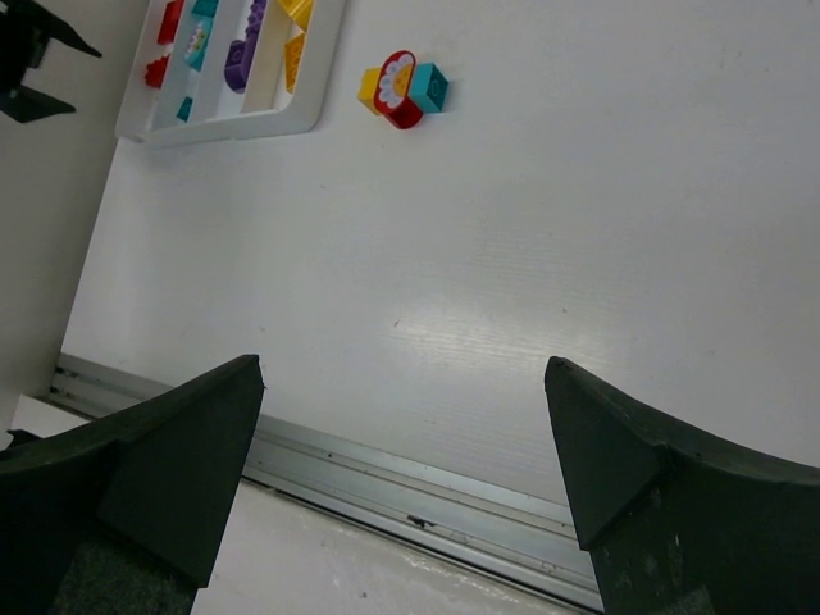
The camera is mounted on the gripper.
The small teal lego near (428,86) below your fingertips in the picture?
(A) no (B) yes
A
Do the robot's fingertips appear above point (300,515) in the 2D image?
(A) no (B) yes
B
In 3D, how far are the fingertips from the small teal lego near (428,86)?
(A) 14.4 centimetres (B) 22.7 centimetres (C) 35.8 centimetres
C
